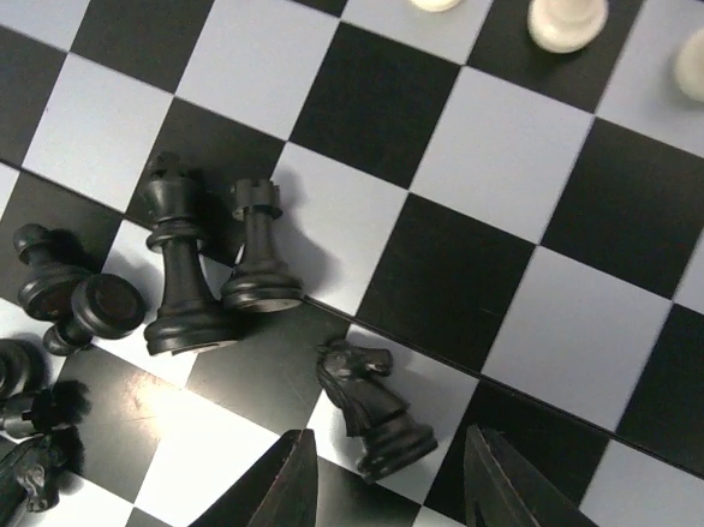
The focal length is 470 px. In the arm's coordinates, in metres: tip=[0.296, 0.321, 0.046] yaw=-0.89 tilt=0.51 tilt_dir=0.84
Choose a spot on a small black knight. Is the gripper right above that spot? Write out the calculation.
Small black knight: pixel (367, 408)
Spot straight below the gripper: (389, 457)
Gap right in the picture ≈ -0.004 m
Gap up in the picture ≈ 0.010 m
Picture right, in the arm's axes = (cos(yaw), sin(yaw)) = (cos(-0.89), sin(-0.89)) = (0.629, -0.777)
Picture up, in the arm's axes = (-sin(yaw), cos(yaw)) = (0.777, 0.629)
Move = gap right × picture right + gap up × picture up = -0.004 × (0.629, -0.777) + 0.010 × (0.777, 0.629) = (0.005, 0.009) m
Target = tip + move = (0.296, 0.321) + (0.005, 0.009) = (0.301, 0.330) m
Distance to move = √(0.005² + 0.009²) = 0.010 m
Lined up (within 0.02 m)? 0.010 < 0.02, so yes
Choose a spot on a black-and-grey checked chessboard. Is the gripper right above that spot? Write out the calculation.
Black-and-grey checked chessboard: pixel (445, 156)
Spot straight below the gripper: (389, 457)
Gap right in the picture ≈ 0.012 m
Gap up in the picture ≈ 0.065 m
Picture right, in the arm's axes = (cos(yaw), sin(yaw)) = (cos(-0.89), sin(-0.89)) = (0.629, -0.777)
Picture up, in the arm's axes = (-sin(yaw), cos(yaw)) = (0.777, 0.629)
Move = gap right × picture right + gap up × picture up = 0.012 × (0.629, -0.777) + 0.065 × (0.777, 0.629) = (0.058, 0.032) m
Target = tip + move = (0.296, 0.321) + (0.058, 0.032) = (0.354, 0.353) m
Distance to move = √(0.058² + 0.032²) = 0.066 m
Lined up (within 0.02 m)? 0.066 ≥ 0.02, so no
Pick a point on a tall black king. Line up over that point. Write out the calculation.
Tall black king: pixel (180, 282)
Spot straight below the gripper: (389, 457)
Gap right in the picture ≈ -0.044 m
Gap up in the picture ≈ 0.036 m
Picture right, in the arm's axes = (cos(yaw), sin(yaw)) = (cos(-0.89), sin(-0.89)) = (0.629, -0.777)
Picture up, in the arm's axes = (-sin(yaw), cos(yaw)) = (0.777, 0.629)
Move = gap right × picture right + gap up × picture up = -0.044 × (0.629, -0.777) + 0.036 × (0.777, 0.629) = (0.000, 0.057) m
Target = tip + move = (0.296, 0.321) + (0.000, 0.057) = (0.296, 0.378) m
Distance to move = √(0.000² + 0.057²) = 0.057 m
Lined up before the move (within 0.02 m)? 0.057 ≥ 0.02, so no
